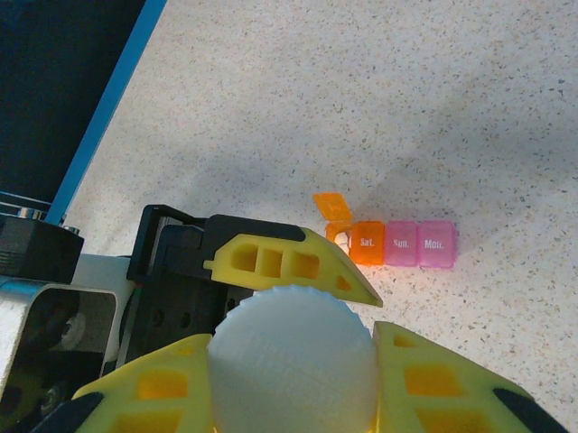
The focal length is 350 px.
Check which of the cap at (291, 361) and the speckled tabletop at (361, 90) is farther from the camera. speckled tabletop
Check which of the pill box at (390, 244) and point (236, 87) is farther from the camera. point (236, 87)
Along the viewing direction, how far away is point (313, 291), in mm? 85
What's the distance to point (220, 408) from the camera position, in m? 0.058
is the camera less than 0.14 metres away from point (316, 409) yes
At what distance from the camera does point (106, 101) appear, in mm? 637
